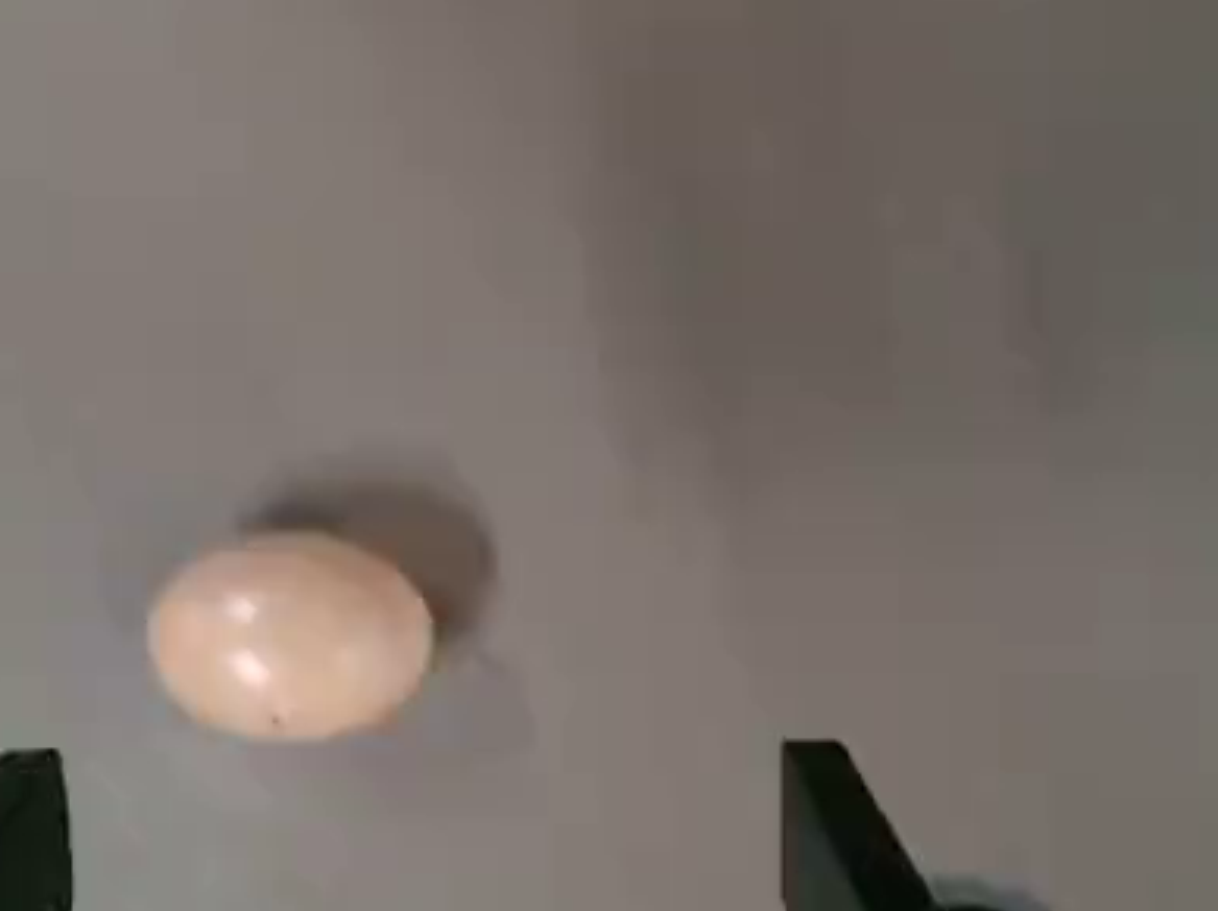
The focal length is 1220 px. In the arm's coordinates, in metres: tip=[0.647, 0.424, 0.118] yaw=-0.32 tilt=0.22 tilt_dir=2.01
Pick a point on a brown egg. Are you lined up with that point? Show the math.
Brown egg: at (292, 633)
Spot straight below the gripper: (541, 603)
Error right in the image ≈ -0.046 m
Error up in the image ≈ -0.002 m
Image right, in the arm's axes = (cos(yaw), sin(yaw)) = (cos(-0.32), sin(-0.32)) = (0.949, -0.315)
Image up, in the arm's axes = (-sin(yaw), cos(yaw)) = (0.315, 0.949)
Move = error right × image right + error up × image up = -0.046 × (0.949, -0.315) + (-0.002) × (0.315, 0.949) = (-0.044, 0.013) m
Target = tip + move = (0.647, 0.424) + (-0.044, 0.013) = (0.603, 0.437) m
Distance to move = √((-0.044)² + 0.013²) = 0.046 m
Lined up (within 0.02 m)? 0.046 ≥ 0.02, so no
